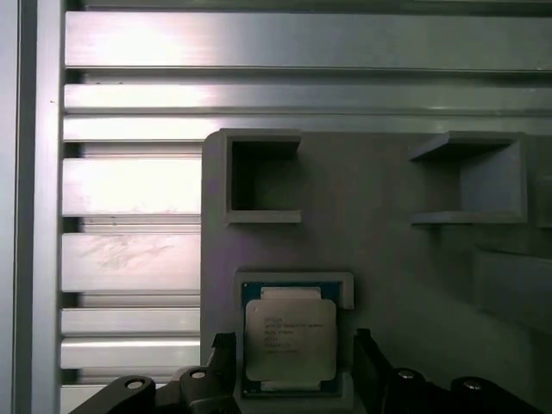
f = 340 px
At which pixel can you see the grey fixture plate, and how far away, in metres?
388,260, 0.177 m
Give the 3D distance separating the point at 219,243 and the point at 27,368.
0.122 m.
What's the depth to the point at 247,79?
0.187 m.
